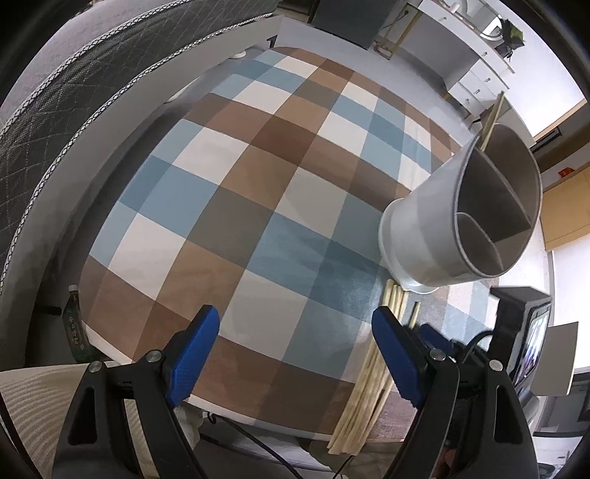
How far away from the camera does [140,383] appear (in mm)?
54

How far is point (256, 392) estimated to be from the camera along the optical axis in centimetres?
17.4

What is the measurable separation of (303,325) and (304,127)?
0.775ft

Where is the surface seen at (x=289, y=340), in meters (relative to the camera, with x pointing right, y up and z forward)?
(-0.005, -0.080, 0.194)

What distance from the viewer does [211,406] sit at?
6.31 inches

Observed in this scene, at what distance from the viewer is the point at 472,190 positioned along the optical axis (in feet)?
0.485

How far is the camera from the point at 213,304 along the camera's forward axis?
0.612 feet

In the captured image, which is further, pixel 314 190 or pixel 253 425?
pixel 314 190

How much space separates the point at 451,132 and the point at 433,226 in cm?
154.3

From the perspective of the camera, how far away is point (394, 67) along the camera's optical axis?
45.32 inches

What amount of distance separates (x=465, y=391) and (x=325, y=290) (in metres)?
0.163

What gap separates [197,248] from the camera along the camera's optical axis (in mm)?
195

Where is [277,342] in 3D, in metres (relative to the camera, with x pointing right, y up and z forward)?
(-0.015, -0.081, 0.191)

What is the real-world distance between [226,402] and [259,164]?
240 millimetres

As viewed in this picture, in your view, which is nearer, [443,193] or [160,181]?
[443,193]

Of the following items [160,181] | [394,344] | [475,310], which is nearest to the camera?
[394,344]

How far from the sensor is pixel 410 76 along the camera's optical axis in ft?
3.890
